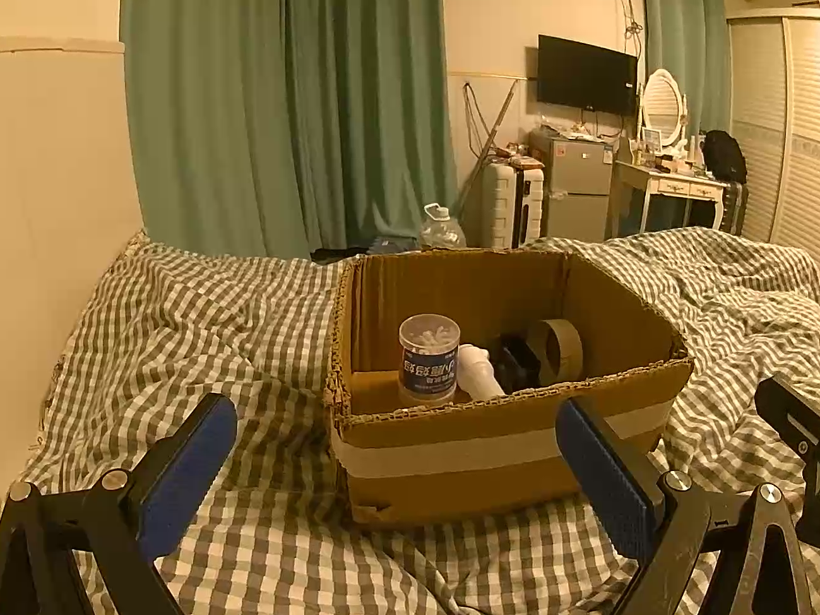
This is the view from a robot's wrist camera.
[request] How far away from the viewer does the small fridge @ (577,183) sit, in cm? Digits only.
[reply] 188.8
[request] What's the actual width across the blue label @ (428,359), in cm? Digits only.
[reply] 5.3
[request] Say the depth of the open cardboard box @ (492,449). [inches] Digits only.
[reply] 8.5
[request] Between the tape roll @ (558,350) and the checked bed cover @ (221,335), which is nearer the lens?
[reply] tape roll
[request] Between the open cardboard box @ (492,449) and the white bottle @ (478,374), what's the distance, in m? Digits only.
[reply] 0.186
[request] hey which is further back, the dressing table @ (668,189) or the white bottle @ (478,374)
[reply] dressing table
